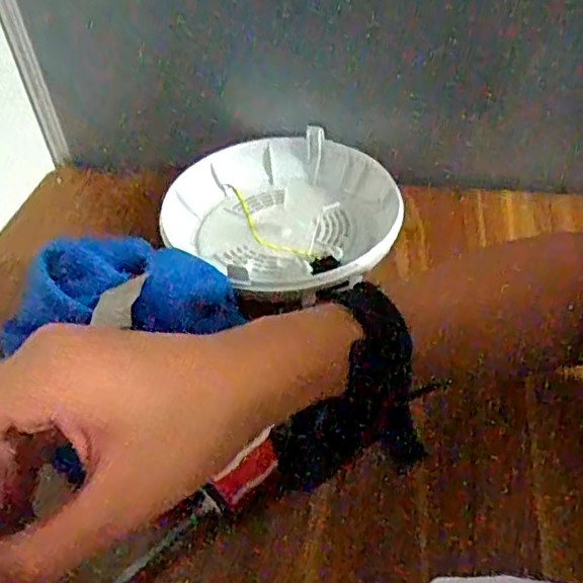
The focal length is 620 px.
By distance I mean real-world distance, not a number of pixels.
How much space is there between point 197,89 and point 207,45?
0.062m

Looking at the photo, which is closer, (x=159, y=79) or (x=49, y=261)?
(x=49, y=261)

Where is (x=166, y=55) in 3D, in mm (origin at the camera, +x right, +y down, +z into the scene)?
(-118, -224, 585)

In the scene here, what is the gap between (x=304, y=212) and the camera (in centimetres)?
62.4

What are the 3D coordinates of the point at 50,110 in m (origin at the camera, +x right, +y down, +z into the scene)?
(-0.255, -0.191, 0.653)

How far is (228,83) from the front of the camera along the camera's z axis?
591mm

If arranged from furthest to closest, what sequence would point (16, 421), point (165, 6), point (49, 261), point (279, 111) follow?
point (279, 111), point (165, 6), point (49, 261), point (16, 421)

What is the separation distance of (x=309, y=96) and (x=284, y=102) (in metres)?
0.033

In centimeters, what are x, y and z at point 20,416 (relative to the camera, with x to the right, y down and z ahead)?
(-9.1, 4.2, 20.8)

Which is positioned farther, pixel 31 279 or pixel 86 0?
pixel 86 0

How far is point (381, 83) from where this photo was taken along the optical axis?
1.572 feet

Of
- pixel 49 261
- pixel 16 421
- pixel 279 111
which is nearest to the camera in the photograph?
pixel 16 421

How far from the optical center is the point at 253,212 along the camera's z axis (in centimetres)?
57.4

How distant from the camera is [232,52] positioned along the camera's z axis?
1.810ft

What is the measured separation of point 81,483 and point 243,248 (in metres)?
0.332

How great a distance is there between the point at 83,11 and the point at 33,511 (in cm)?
49.3

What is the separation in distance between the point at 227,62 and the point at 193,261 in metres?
0.225

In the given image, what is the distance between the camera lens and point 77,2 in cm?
56.1

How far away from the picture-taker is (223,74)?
58.2 cm

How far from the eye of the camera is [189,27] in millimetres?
548

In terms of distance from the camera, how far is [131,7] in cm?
55.1

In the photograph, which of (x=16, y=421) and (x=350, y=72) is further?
(x=350, y=72)

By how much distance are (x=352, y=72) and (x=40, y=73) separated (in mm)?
333
